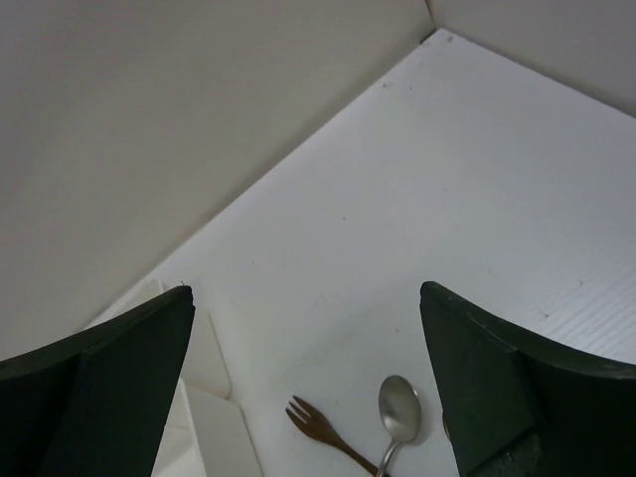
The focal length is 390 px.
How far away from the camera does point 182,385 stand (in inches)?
13.55

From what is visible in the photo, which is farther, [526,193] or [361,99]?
[361,99]

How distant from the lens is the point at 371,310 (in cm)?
38.8

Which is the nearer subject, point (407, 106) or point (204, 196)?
point (407, 106)

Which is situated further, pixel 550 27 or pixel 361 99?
pixel 361 99

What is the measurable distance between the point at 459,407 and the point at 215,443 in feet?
0.918

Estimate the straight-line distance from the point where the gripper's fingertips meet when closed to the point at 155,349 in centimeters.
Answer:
5.7

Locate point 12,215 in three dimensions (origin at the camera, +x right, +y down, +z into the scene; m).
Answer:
(-0.385, -0.033, 0.486)

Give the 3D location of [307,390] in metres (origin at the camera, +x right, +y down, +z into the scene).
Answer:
(-0.012, 0.145, 0.381)

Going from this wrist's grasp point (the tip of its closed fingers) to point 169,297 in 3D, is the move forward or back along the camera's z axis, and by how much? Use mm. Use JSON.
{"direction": "back", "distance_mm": 21}

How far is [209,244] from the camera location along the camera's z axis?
22.62 inches

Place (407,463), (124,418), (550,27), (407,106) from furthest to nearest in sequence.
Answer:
1. (407,106)
2. (550,27)
3. (407,463)
4. (124,418)

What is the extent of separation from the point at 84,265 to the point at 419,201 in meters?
0.487

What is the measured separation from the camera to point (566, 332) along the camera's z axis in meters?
0.293

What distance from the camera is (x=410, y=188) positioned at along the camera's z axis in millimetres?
434

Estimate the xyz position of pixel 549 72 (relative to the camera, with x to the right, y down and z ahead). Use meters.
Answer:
(0.246, -0.182, 0.416)

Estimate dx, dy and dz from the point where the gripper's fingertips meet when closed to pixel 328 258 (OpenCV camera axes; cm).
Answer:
(1.5, 0.1, 29.7)

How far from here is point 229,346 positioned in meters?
0.461

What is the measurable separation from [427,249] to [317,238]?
13.8cm

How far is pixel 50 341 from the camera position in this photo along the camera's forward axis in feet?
2.101

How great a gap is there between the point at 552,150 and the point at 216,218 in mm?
445

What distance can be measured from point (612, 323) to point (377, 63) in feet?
1.423

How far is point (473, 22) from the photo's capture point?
0.469m

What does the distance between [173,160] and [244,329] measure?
0.247m

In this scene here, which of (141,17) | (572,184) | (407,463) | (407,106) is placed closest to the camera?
(407,463)

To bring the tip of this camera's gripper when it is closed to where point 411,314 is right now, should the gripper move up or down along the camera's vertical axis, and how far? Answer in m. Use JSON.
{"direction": "down", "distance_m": 0.049}

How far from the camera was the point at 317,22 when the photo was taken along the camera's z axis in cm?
48.3
